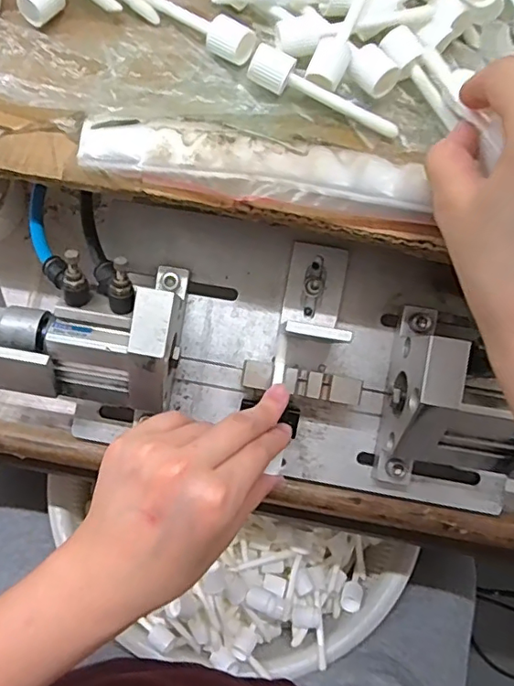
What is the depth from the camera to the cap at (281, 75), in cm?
27.8
